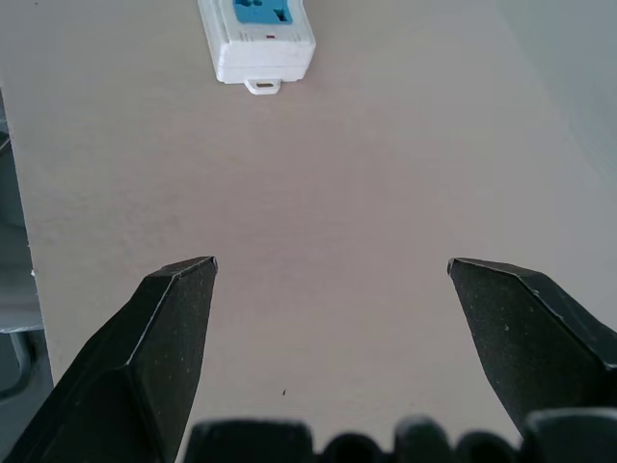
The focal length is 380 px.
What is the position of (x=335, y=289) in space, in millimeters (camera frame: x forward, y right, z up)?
(230, 20, -35)

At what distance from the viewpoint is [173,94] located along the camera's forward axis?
237 millimetres

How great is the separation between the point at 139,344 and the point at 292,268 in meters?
0.166

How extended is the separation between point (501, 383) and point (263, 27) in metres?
0.224

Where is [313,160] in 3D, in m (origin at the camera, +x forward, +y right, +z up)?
(0.257, 0.007, 0.048)

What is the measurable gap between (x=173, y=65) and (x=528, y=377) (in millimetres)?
253

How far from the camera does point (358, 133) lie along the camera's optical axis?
0.912 ft

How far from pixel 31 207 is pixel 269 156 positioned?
0.133m

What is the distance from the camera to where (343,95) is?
28.5cm

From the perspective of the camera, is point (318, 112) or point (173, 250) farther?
point (318, 112)

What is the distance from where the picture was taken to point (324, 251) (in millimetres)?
237

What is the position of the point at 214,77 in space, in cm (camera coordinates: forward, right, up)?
(25.1, -5.9, 10.2)

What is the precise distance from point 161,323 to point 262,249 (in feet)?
0.515

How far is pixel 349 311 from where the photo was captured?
0.227 m

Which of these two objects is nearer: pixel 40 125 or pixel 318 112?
pixel 40 125

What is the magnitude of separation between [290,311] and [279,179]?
0.083 metres

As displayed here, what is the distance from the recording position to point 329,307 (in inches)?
8.83

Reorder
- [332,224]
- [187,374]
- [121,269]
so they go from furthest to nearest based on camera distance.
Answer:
[332,224] > [121,269] > [187,374]

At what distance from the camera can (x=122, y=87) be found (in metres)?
0.227

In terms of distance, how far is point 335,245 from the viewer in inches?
9.49

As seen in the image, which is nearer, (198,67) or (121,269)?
(121,269)

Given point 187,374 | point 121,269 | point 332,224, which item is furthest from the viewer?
point 332,224

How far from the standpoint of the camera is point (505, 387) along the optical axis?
79mm
